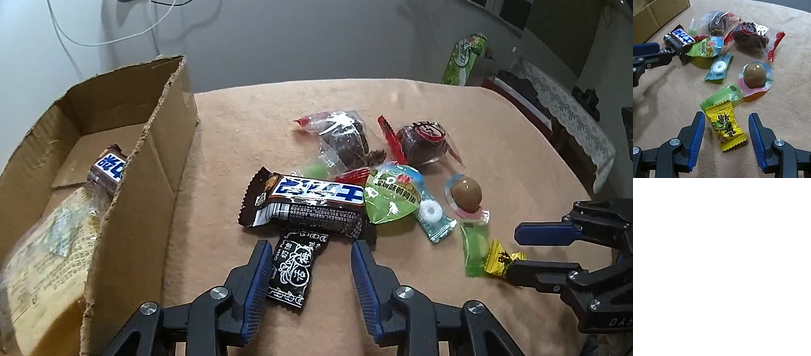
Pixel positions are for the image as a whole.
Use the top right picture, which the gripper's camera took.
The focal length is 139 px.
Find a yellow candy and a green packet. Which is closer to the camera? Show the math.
Yellow candy: at (726, 128), depth ≈ 12.4 cm
Green packet: at (722, 97), depth ≈ 14.8 cm
Comparison: 12.4 < 14.8
Answer: yellow candy
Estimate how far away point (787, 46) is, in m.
0.18
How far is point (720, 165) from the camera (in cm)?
11.5
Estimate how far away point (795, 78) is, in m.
0.15
